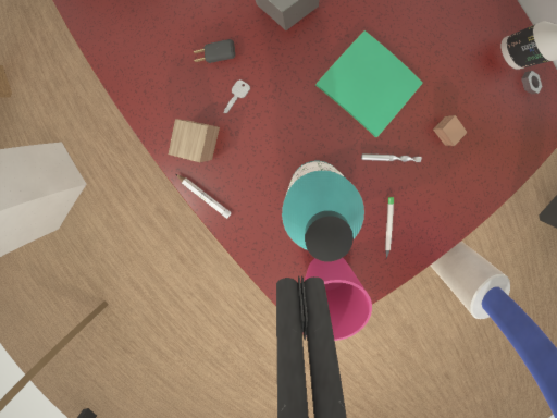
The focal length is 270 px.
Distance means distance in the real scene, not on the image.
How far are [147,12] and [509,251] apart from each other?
63.70 inches

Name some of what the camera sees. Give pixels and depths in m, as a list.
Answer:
- bottle (318, 197): 0.188 m
- tile (370, 83): 0.292 m
- pen (390, 225): 0.336 m
- block (193, 140): 0.297 m
- cup (343, 296): 0.346 m
- key (237, 93): 0.317 m

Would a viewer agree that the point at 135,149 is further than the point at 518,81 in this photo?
Yes

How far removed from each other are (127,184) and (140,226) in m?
0.207

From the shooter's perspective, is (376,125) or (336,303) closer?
(376,125)

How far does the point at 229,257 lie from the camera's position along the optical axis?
113.3 centimetres

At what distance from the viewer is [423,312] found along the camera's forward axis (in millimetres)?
1118

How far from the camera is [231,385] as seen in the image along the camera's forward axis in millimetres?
1363

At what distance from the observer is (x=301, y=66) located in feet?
0.998

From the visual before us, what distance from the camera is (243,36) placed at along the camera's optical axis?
30.0 centimetres

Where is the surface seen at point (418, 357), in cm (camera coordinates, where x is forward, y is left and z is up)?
(119.3, -77.3, -82.1)

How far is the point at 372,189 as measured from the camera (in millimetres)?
335

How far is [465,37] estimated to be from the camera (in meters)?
0.263

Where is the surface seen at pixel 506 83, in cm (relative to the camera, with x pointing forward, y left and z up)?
(27.0, -34.2, 18.9)

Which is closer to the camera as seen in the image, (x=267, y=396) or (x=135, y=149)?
(x=135, y=149)

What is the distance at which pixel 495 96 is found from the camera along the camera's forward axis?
0.914ft

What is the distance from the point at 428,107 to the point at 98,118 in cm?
131.7

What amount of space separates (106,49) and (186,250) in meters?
0.952
